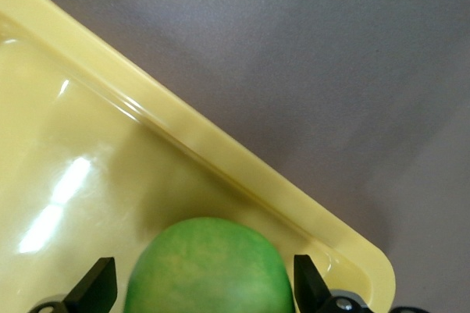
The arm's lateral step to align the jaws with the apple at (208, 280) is 4mm to the right.
